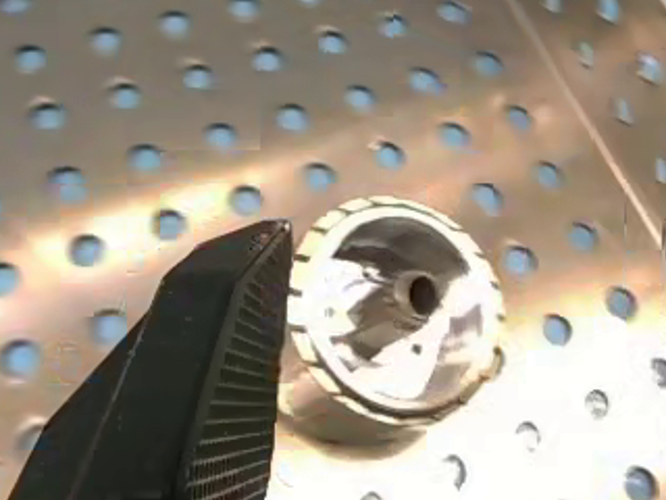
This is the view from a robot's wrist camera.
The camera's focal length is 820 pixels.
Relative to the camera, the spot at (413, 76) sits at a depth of 7.4 inches.
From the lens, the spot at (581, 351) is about 6.6 inches away.
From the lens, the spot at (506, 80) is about 7.4 inches away.
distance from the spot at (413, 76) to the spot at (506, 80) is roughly 0.9 inches
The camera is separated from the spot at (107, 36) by 7.2 inches.
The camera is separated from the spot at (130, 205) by 6.6 inches.
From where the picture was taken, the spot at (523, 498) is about 6.2 inches away.
